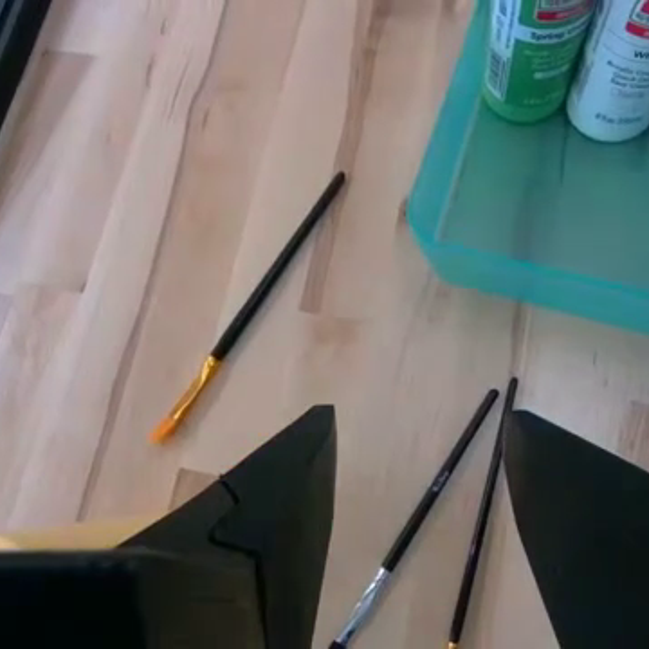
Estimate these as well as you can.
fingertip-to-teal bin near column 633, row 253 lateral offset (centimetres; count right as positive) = 13.2
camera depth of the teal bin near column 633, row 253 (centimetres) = 31.3
